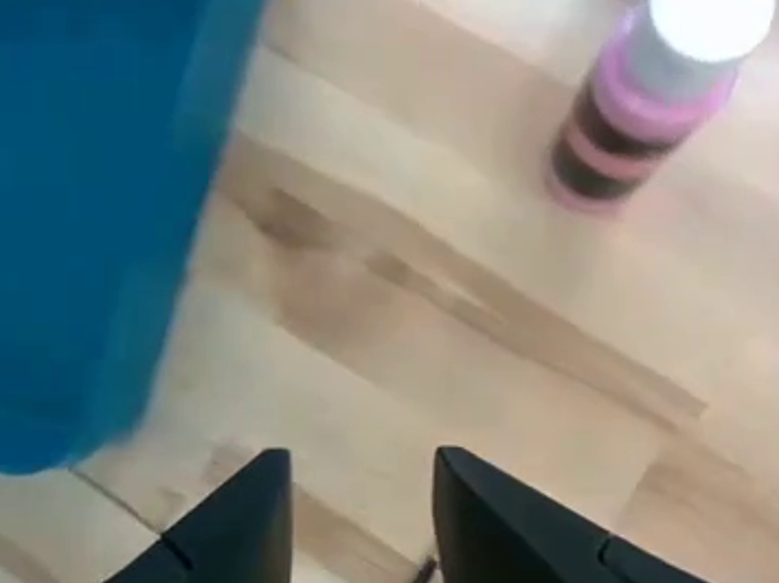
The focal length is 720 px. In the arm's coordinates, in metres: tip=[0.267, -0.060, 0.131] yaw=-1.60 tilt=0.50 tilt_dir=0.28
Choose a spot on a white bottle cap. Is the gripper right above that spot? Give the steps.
White bottle cap: pixel (705, 16)
Going straight down, the gripper lands at: (409, 463)
Offset right in the image: about 0.070 m
Offset up in the image: about 0.101 m
Image right, in the arm's axes = (cos(yaw), sin(yaw)) = (cos(-1.60), sin(-1.60)) = (-0.029, -1.000)
Image up, in the arm's axes = (-sin(yaw), cos(yaw)) = (1.000, -0.029)
Move = offset right * image right + offset up * image up = 0.070 * (-0.029, -1.000) + 0.101 * (1.000, -0.029) = (0.099, -0.073) m
New position = tip + move = (0.267, -0.060) + (0.099, -0.073) = (0.366, -0.133) m
Length of the move = sqrt(0.099^2 + (-0.073)^2) = 0.123 m
Lined up (within 0.02 m)? 0.123 >= 0.02, so no
